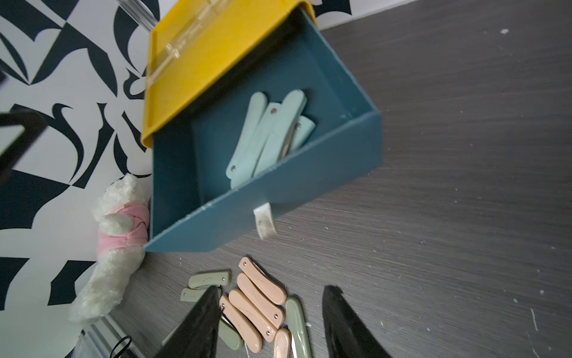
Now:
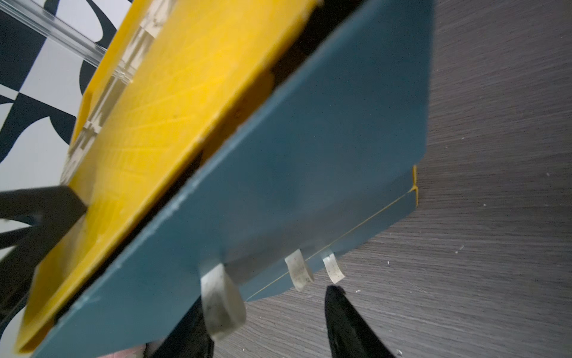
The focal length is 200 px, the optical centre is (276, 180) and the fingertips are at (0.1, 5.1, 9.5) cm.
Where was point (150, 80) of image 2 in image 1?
[221, 27]
